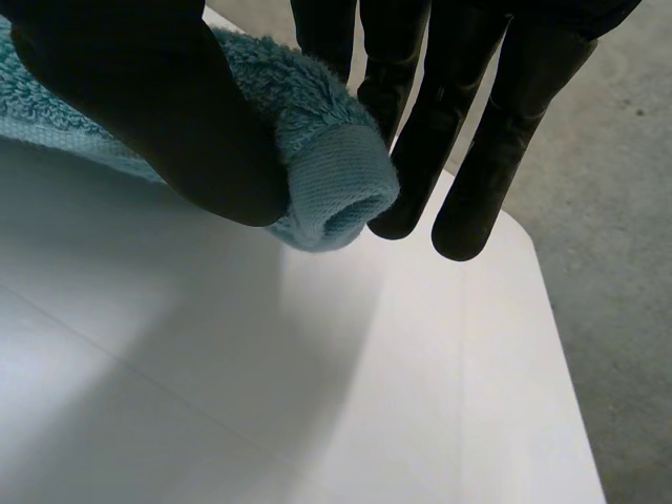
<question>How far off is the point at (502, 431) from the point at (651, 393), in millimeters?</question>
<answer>679</answer>
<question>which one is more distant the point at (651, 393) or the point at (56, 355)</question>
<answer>point at (651, 393)</answer>
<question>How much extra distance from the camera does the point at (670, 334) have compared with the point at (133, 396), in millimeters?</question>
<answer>510</answer>
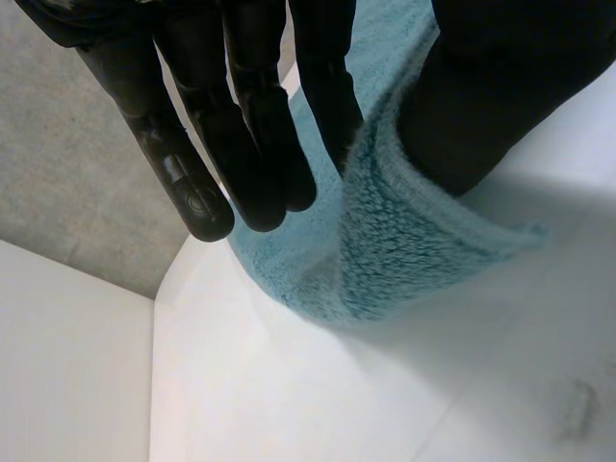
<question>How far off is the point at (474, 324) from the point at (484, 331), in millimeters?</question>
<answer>5</answer>
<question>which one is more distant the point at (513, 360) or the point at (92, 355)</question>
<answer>point at (92, 355)</answer>
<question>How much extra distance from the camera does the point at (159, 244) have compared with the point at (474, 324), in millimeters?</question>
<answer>482</answer>
